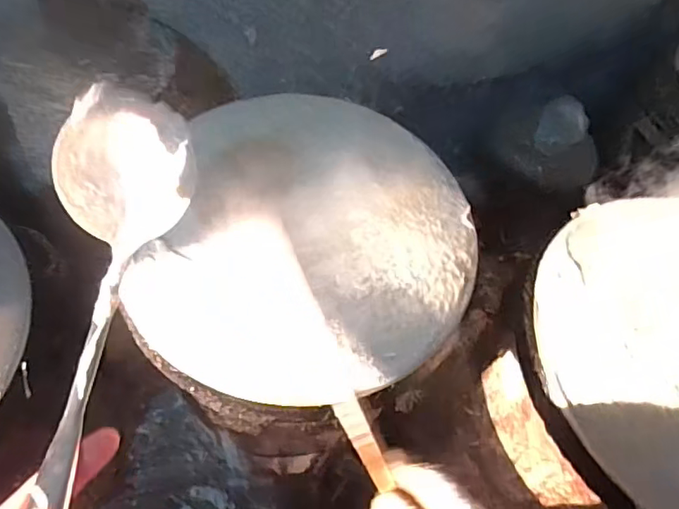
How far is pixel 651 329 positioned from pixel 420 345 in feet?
0.77

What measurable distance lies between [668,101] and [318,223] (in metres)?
1.27

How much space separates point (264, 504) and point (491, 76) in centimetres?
115.0

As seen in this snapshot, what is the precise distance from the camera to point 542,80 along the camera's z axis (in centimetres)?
146.0

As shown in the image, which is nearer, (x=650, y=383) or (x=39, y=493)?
(x=39, y=493)

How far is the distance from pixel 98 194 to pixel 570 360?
18.03 inches

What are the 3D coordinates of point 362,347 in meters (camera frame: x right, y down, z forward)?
(0.022, 0.090, 0.537)

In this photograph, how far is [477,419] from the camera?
747 millimetres

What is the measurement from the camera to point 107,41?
876 millimetres

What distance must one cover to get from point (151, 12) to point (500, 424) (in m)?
0.89

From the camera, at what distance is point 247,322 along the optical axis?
1.735ft

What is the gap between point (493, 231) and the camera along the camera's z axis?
61.01 inches

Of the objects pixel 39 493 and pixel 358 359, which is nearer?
pixel 39 493

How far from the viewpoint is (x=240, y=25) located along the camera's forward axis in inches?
43.07

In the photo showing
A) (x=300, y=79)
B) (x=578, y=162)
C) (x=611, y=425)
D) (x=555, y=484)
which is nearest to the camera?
(x=611, y=425)

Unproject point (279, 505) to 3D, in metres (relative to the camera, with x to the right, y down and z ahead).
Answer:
(-0.135, 0.563, 1.242)

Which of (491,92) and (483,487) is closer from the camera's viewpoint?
(483,487)

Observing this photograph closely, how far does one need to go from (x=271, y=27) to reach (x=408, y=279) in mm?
758

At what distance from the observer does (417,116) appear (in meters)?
1.42

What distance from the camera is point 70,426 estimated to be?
0.28 m

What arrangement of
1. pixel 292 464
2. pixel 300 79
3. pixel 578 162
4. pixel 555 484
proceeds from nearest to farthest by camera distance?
pixel 555 484 → pixel 292 464 → pixel 300 79 → pixel 578 162

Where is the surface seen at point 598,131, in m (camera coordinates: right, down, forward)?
(0.699, -0.333, 1.560)

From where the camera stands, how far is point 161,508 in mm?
1189
